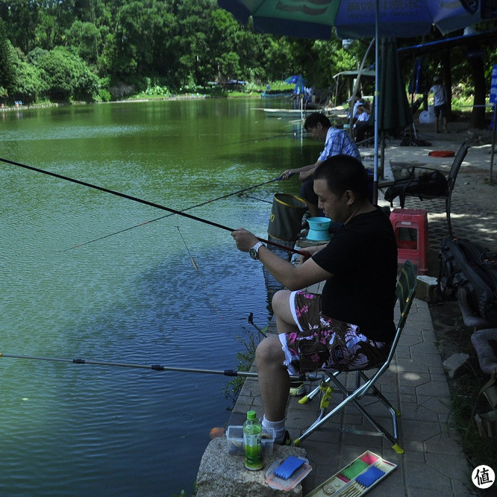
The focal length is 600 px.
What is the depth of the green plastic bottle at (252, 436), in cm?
225.6
